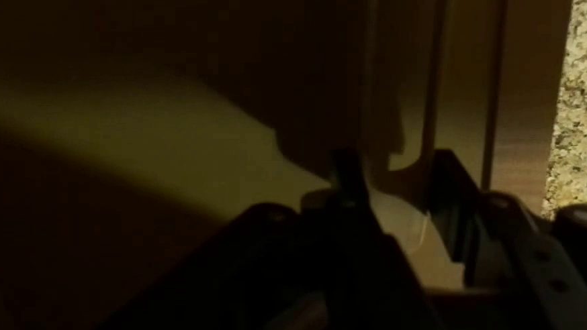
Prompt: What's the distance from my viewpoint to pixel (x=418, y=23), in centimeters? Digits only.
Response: 16.0

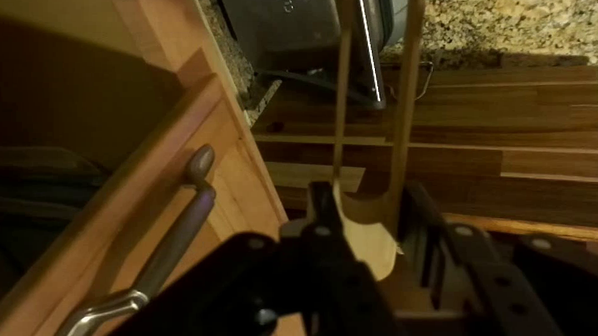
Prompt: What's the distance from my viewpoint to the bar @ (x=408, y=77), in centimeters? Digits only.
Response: 16.3

